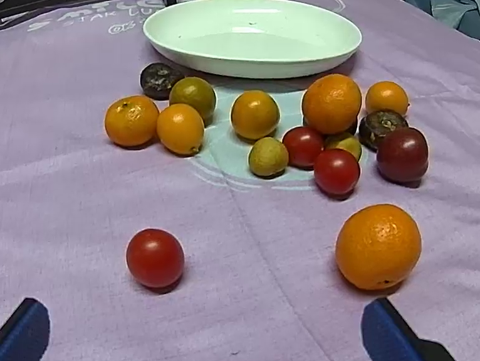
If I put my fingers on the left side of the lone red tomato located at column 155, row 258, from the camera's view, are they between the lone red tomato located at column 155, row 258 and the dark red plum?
No.
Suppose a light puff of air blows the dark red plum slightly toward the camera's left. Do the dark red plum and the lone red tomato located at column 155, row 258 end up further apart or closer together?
Closer together.
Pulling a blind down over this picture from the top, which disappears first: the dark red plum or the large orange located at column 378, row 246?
The dark red plum.
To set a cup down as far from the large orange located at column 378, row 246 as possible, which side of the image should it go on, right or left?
Left.
